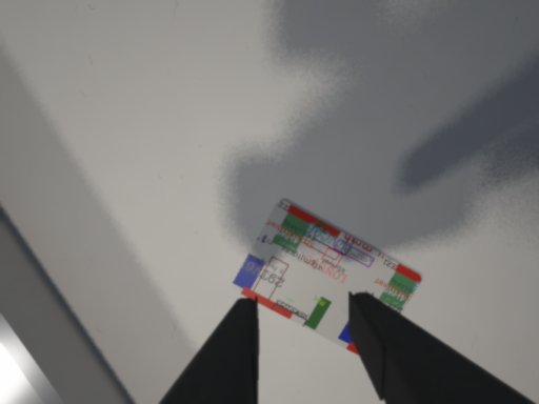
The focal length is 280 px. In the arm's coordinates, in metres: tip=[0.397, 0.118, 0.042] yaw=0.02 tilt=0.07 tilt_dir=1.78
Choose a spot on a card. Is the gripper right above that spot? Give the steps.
Card: pixel (318, 274)
Spot straight below the gripper: (292, 270)
Gap right in the picture ≈ 0.013 m
Gap up in the picture ≈ -0.002 m
Picture right, in the arm's axes = (cos(yaw), sin(yaw)) = (cos(0.02), sin(0.02)) = (1.000, 0.020)
Picture up, in the arm's axes = (-sin(yaw), cos(yaw)) = (-0.020, 1.000)
Move = gap right × picture right + gap up × picture up = 0.013 × (1.000, 0.020) + (-0.002) × (-0.020, 1.000) = (0.013, -0.002) m
Target = tip + move = (0.397, 0.118) + (0.013, -0.002) = (0.410, 0.116) m
Distance to move = √(0.013² + (-0.002)²) = 0.013 m
Lined up (within 0.02 m)? 0.013 < 0.02, so yes
